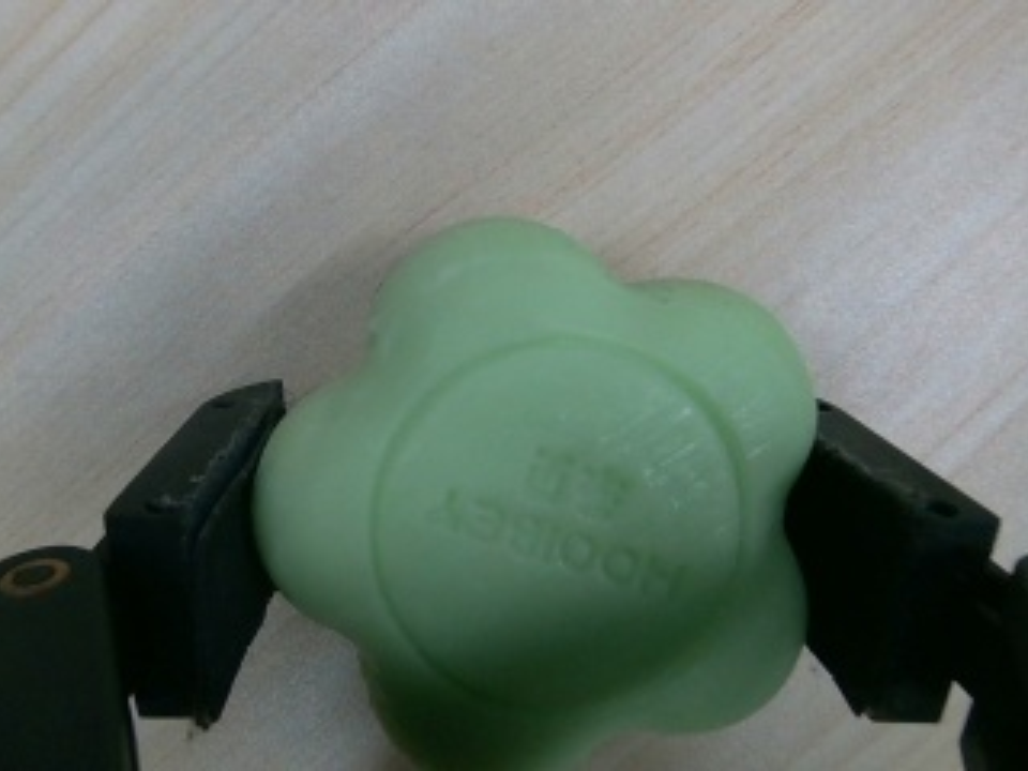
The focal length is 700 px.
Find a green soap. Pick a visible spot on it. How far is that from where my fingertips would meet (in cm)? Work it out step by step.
Where the fingertips would meet: at (509, 432), depth ≈ 11.4 cm
Green soap: at (522, 489), depth ≈ 6.8 cm
Ahead = object depth - fingertip depth = 6.8 - 11.4 = -4.6 cm
Right of the fingertips ≈ -0.3 cm
Down from the fingertips ≈ 0.3 cm
Distance = √(ahead² + right² + down²) = √((-4.6)² + (-0.3)² + 0.3²) = 4.6 cm
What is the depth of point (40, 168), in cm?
10.6
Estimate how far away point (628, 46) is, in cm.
10.6
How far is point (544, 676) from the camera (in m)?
0.072
